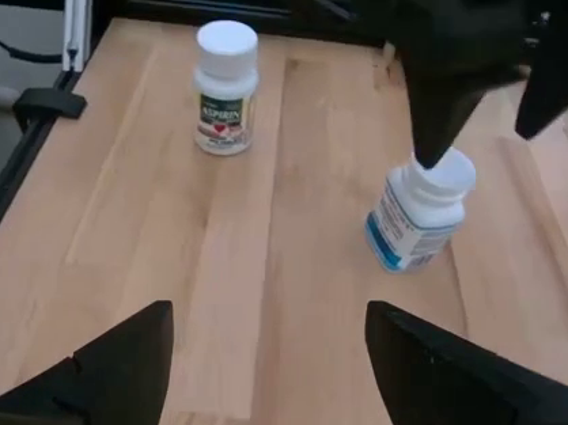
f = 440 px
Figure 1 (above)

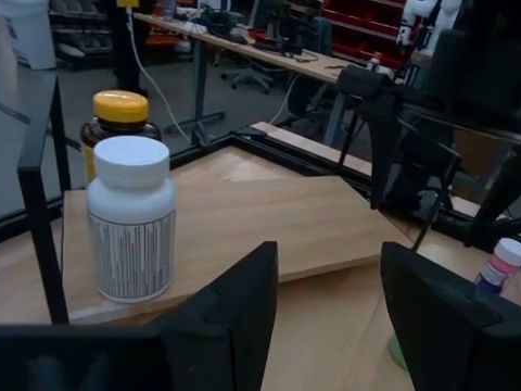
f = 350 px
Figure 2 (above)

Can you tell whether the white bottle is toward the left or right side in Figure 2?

left

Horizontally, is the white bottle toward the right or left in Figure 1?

right

